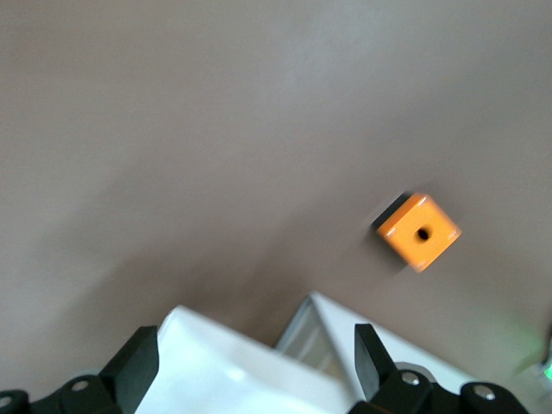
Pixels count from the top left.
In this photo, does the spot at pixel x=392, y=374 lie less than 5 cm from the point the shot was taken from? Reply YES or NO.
NO

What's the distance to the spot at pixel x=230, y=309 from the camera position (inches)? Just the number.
20.4

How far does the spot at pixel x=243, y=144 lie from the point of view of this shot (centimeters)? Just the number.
47.9

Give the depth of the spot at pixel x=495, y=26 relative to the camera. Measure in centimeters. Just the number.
47.0

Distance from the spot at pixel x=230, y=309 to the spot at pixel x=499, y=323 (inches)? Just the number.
17.5

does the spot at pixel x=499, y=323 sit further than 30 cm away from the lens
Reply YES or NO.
YES

